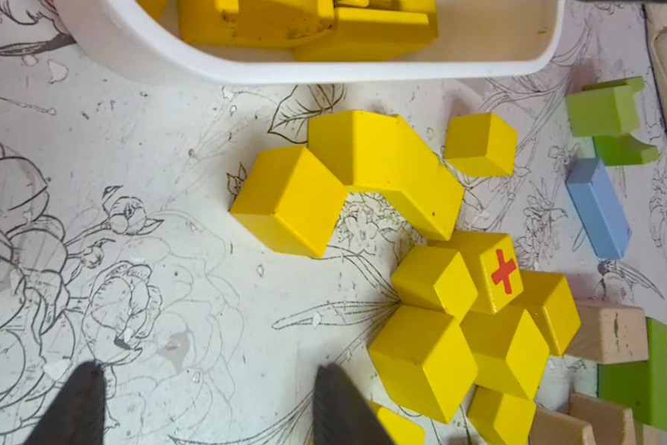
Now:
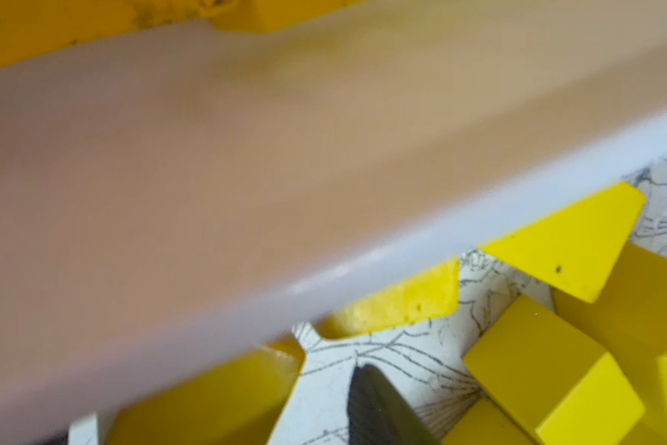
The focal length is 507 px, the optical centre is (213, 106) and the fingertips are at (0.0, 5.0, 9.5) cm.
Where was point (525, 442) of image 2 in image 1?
[425, 312]
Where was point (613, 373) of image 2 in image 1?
[462, 264]
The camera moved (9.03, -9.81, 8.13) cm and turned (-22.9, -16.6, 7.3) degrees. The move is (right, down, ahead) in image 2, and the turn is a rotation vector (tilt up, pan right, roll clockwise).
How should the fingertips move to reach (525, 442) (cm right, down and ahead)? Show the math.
Match in image 1: (425, 312)
Lens distortion: small
With the camera's turn undone = (425, 312) rotated by (22.9, 16.6, -7.3) degrees = (619, 74)
Disparity in y = 74 - 442 = -368 px
Pixels from centre = 74 - 106 = -32 px
Depth = (focal length * move down - pixels from centre * move ahead) / disparity = (507 * (-9.81) - (-32) * 8.13) / (-368) = (-4973.67 - (-260.16)) / (-368) = -4713.51 / (-368) = 12.8 cm
Right of the camera ~ 7.9 cm
Down from the camera ~ 8.0 cm
From the fingertips = (right, down, depth) - fingertips = (7.9, 8.0, 12.8) - (0.0, 5.0, 9.5) = (7.9, 3.0, 3.3) cm
Between the fingers? no
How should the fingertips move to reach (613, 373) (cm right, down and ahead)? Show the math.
Match in image 1: (462, 264)
Lens distortion: small
With the camera's turn undone = (462, 264) rotated by (22.9, 16.6, -7.3) degrees = (678, 17)
Disparity in y = 17 - 373 = -356 px
Pixels from centre = 17 - 106 = -89 px
Depth = (focal length * move down - pixels from centre * move ahead) / disparity = (507 * (-9.81) - (-89) * 8.13) / (-356) = (-4973.67 - (-723.57)) / (-356) = -4250.1 / (-356) = 11.9 cm
Right of the camera ~ 9.5 cm
Down from the camera ~ 5.9 cm
From the fingertips = (right, down, depth) - fingertips = (9.5, 5.9, 11.9) - (0.0, 5.0, 9.5) = (9.5, 0.9, 2.4) cm
Between the fingers? no
